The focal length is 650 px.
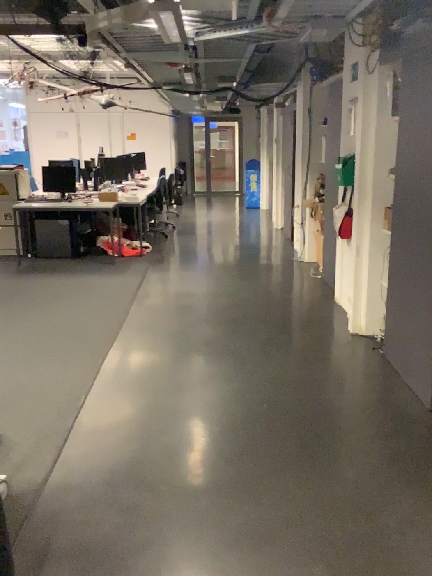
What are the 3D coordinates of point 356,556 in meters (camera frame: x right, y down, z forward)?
(0.52, 1.01, 2.38)

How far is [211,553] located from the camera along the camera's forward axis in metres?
2.44

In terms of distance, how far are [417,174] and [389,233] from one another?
633 millimetres

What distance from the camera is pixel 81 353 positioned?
477cm

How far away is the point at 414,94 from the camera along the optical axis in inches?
155

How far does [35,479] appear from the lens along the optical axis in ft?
9.84

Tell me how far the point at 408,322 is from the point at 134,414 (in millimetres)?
1787

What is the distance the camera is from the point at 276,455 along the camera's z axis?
10.5ft

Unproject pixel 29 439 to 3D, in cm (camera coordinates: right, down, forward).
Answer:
(-97, 79, 341)

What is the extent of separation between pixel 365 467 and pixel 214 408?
1.04 m

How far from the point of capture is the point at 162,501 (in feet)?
9.23

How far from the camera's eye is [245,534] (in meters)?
2.55

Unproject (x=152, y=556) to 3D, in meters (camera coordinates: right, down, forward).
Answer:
(-0.24, 1.01, 2.43)

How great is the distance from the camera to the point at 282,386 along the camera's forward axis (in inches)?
161

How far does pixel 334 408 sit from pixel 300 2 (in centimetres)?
215

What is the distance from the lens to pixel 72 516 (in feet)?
8.86
